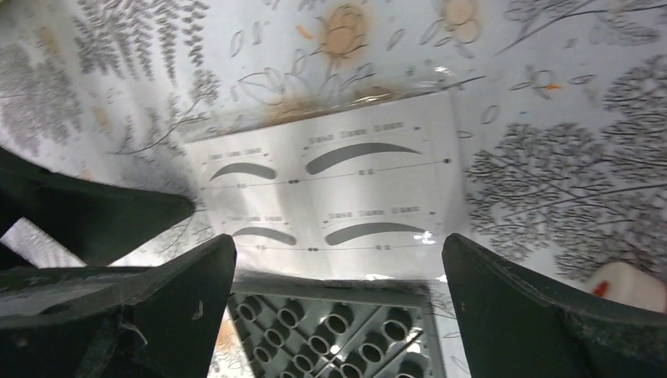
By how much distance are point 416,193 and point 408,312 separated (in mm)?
58

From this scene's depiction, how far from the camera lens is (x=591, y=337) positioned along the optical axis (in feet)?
0.20

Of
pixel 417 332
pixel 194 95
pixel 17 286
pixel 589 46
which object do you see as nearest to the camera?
pixel 589 46

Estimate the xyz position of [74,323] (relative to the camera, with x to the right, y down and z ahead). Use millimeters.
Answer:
(-44, 23, 63)

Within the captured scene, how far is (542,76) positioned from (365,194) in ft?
0.27

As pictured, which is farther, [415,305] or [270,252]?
[270,252]

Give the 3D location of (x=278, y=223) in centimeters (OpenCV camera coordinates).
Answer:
(-3.0, 1.9, 20.0)

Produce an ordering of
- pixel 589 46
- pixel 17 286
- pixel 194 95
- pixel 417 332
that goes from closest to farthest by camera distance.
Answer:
1. pixel 589 46
2. pixel 17 286
3. pixel 417 332
4. pixel 194 95

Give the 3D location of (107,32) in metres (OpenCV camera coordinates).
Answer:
(-0.128, -0.088, 0.211)

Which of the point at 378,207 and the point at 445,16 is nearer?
the point at 445,16

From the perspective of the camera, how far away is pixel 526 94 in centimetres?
12.4

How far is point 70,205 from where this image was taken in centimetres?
20.5

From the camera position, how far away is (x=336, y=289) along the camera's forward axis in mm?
191

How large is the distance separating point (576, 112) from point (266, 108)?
12.7 centimetres

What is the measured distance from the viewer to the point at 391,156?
0.15 meters

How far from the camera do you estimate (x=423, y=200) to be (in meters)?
0.15

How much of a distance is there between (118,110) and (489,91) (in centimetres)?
21.5

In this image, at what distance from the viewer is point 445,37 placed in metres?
0.13

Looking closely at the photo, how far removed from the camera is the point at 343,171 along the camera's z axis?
16.9 cm

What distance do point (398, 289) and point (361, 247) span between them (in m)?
0.03

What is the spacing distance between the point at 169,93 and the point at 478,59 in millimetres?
161

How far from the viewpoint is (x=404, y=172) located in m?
0.15

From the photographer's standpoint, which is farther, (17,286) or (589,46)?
(17,286)
